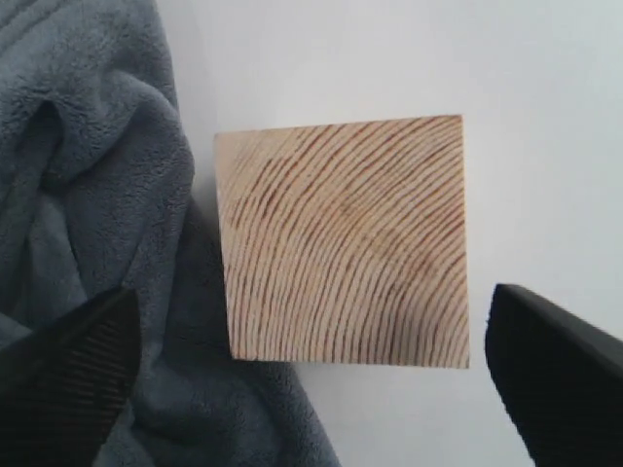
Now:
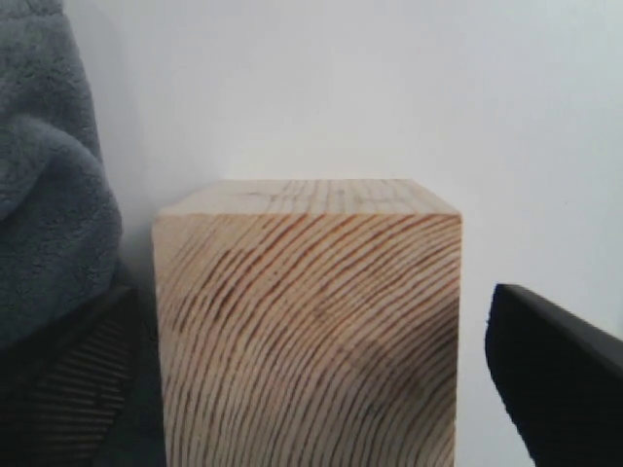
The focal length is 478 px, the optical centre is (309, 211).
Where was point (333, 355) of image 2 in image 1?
[358, 243]
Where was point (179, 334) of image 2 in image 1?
[236, 229]
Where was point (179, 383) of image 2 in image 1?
[237, 270]
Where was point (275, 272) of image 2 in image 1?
[309, 175]
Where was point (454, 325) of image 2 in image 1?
[460, 212]
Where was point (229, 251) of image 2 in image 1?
[271, 159]
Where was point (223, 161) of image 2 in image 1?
[277, 113]
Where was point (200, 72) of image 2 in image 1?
[255, 36]
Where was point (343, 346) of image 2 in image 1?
[366, 235]
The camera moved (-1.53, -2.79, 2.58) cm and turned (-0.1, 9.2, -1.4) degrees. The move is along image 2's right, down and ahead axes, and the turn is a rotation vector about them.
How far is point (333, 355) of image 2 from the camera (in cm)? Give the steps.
Match in image 1: (358, 243)
Lens distortion: small
Without the rotation = (358, 243) rotated by (0.1, -9.2, 1.4) degrees = (280, 242)
Parallax in y = 242 − 355 = -113 px
Pixels from centre = 242 − 211 = 31 px
Depth = (focal length × move down − pixels from centre × move ahead) ÷ parallax = (478 × (-2.79) − 31 × 2.58) ÷ (-113) = (-1333.62 − 79.98) ÷ (-113) = -1413.6 ÷ (-113) = 12.5 cm
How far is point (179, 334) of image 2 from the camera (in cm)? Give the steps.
Match in image 1: (236, 229)
Lens distortion: small
Without the rotation = (236, 229) rotated by (0.1, -9.2, 1.4) degrees = (154, 226)
Parallax in y = 226 − 334 = -108 px
Pixels from centre = 226 − 211 = 15 px
Depth = (focal length × move down − pixels from centre × move ahead) ÷ parallax = (478 × (-2.79) − 15 × 2.58) ÷ (-108) = (-1333.62 − 38.7) ÷ (-108) = -1372.32 ÷ (-108) = 12.7 cm
